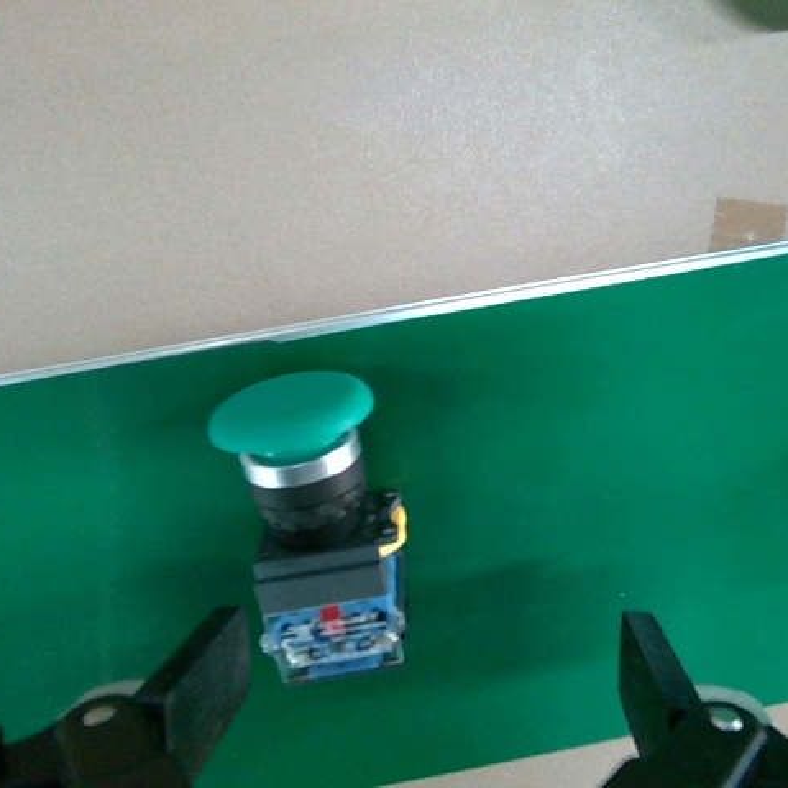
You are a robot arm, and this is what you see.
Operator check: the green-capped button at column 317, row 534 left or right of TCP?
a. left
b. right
a.
